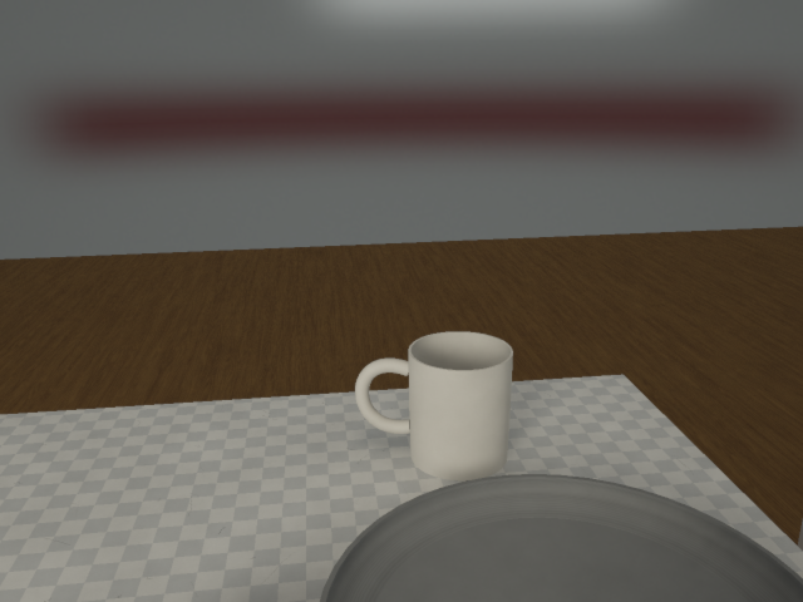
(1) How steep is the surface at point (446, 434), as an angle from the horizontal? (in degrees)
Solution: 89 deg
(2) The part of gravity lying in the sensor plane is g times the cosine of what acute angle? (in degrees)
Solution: 18 deg
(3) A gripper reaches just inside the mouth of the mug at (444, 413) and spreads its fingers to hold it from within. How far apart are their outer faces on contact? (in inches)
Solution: 2.6 inches
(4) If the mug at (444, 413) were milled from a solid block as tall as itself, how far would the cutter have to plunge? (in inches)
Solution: 3.0 inches
